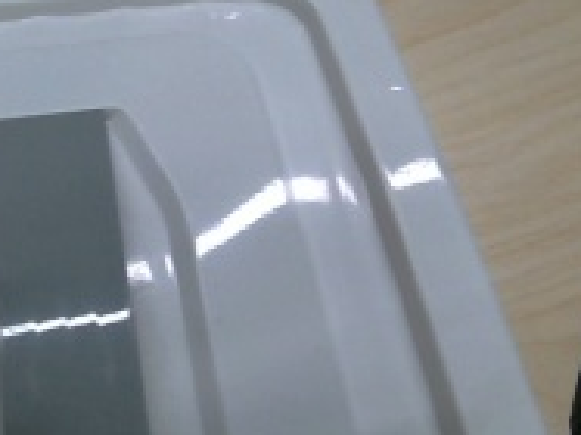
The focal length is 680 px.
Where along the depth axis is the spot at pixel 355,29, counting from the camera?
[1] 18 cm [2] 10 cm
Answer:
1
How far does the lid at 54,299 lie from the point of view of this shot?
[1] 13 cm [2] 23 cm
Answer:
1
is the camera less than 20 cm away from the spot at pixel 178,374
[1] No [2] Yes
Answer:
2
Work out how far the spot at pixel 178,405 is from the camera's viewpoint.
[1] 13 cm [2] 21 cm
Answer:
1
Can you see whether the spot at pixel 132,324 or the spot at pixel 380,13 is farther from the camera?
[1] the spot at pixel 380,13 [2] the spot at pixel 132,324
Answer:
1
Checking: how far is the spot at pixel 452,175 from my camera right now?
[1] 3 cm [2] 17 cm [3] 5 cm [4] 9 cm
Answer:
2
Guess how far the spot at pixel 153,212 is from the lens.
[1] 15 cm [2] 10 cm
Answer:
1
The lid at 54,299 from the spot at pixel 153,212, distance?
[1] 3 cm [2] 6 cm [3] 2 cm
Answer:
1
